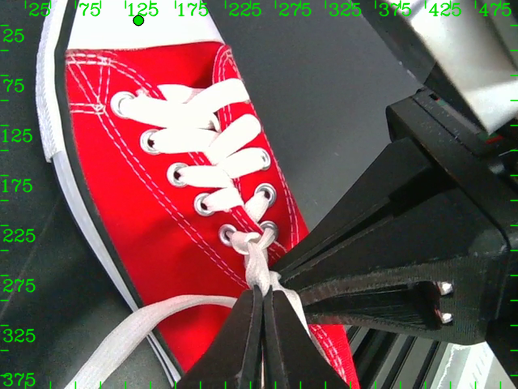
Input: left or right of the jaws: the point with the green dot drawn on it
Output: Left
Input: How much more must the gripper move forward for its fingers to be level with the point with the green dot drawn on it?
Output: Approx. 6.6 cm
